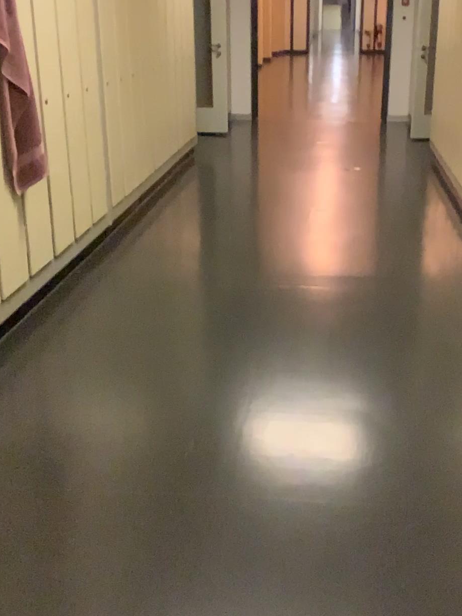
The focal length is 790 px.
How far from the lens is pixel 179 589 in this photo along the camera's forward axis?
6.77 feet

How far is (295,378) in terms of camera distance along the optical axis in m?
3.19

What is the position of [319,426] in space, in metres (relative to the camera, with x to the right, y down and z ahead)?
(0.31, 0.42, 2.82)

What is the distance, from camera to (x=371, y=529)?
7.47 ft

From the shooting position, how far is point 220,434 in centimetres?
279

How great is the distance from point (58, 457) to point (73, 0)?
266cm

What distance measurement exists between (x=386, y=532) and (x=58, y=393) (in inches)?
56.0

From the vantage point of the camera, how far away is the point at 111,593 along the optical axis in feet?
6.77

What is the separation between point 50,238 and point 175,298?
2.33 ft

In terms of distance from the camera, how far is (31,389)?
3.14m

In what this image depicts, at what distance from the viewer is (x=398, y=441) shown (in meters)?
2.72

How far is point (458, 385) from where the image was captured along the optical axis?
122 inches

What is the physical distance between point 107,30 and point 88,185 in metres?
1.04

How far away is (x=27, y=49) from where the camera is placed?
142 inches

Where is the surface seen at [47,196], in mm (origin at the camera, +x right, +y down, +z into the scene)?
(-914, -555, 3953)

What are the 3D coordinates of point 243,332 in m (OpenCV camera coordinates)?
(0.06, 0.11, 3.63)
